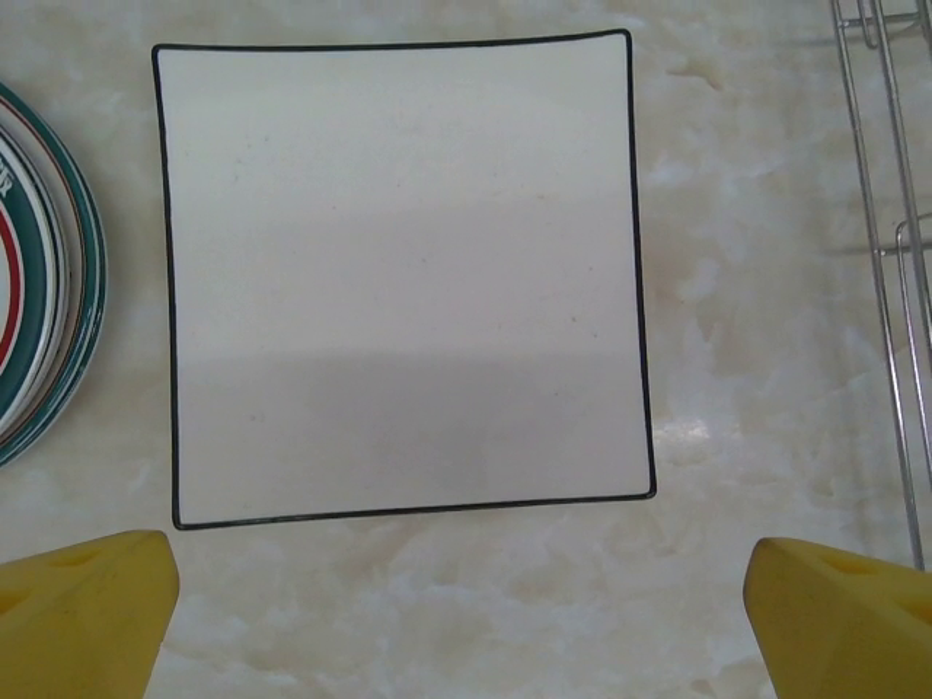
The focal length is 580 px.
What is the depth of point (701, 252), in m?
0.29
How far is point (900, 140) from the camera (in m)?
0.28
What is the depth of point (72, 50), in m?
0.27
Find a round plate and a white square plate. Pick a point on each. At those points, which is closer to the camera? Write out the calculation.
Round plate: at (34, 134), depth: about 23.9 cm
White square plate: at (402, 222), depth: about 27.7 cm
Comparison: 23.9 < 27.7
Closer: round plate
